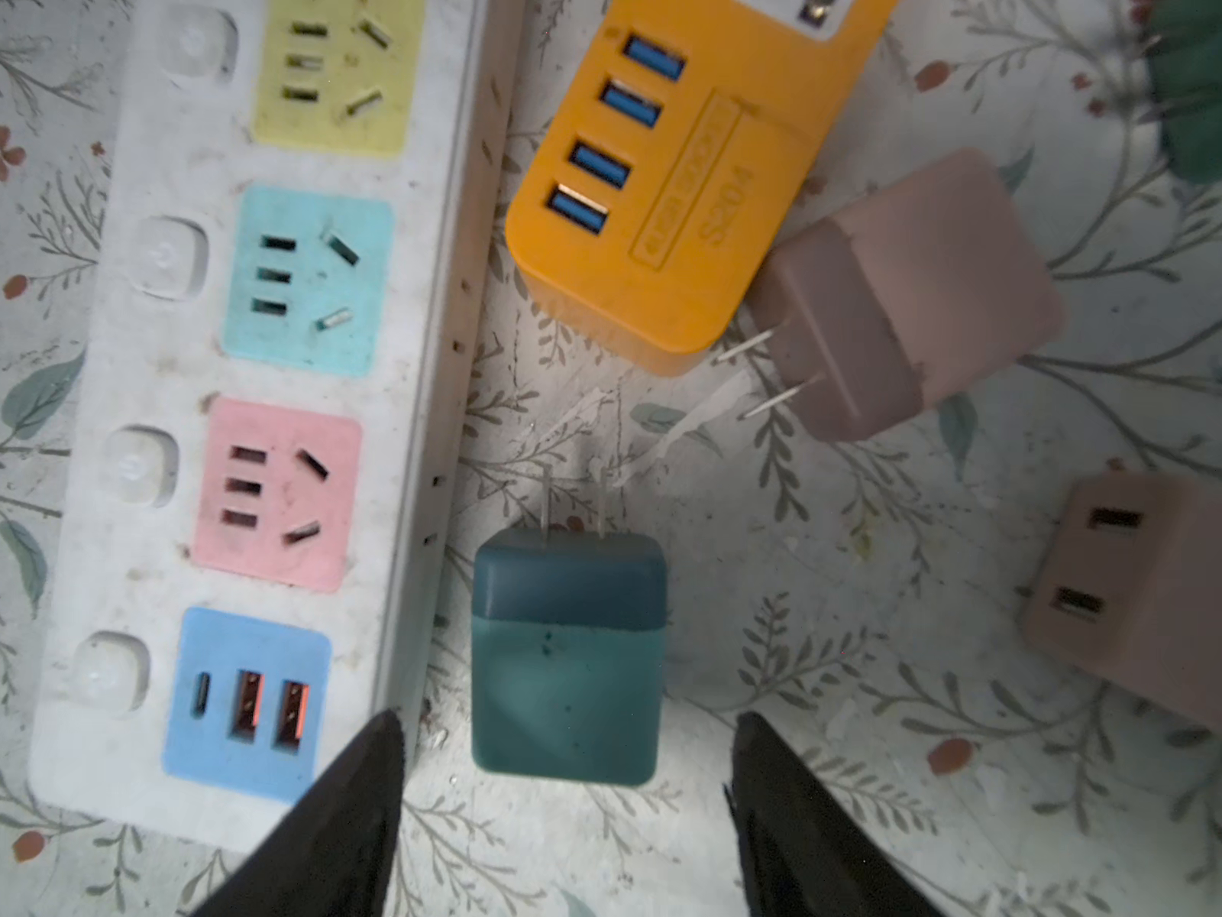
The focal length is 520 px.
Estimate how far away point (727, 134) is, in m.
0.099
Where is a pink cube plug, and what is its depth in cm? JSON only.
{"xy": [910, 293], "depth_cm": 10.0}
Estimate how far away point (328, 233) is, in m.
0.107
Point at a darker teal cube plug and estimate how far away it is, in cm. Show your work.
Position in the image: (567, 659)
Opposite edges: (471, 649), (664, 662)
Apparent span = sqrt((664 - 471)**2 + (662 - 649)**2) = 193 px
Actual span ~ 4.0 cm
Distance = focal length * actual span / apparent span = 520 * 4.0 / 193 = 10.8 cm
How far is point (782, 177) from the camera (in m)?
0.098
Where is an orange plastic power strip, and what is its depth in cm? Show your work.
Position in the image: (654, 200)
Opposite edges: (571, 81), (796, 198)
Apparent span = sqrt((796 - 571)**2 + (198 - 81)**2) = 254 px
Actual span ~ 4.9 cm
Distance = focal length * actual span / apparent span = 520 * 4.9 / 254 = 10.0 cm
